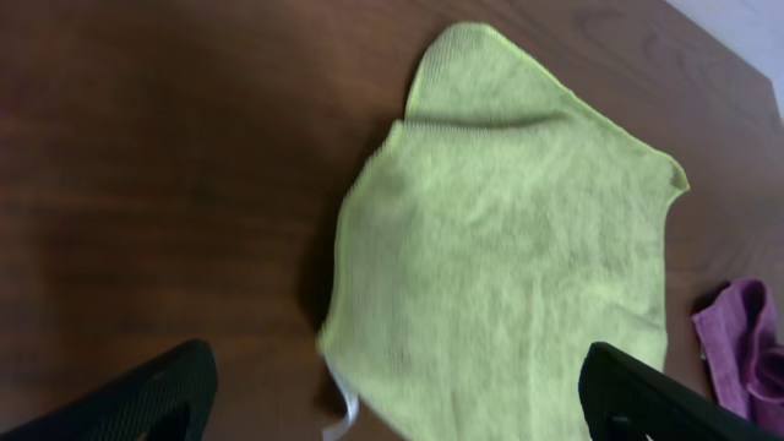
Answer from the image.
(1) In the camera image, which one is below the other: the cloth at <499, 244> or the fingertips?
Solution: the fingertips
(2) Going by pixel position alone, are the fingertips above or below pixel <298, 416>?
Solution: above
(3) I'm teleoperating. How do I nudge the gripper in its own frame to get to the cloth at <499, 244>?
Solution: right: 65 millimeters, then down: 48 millimeters, then forward: 143 millimeters
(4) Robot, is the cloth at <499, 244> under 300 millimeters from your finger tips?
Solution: yes
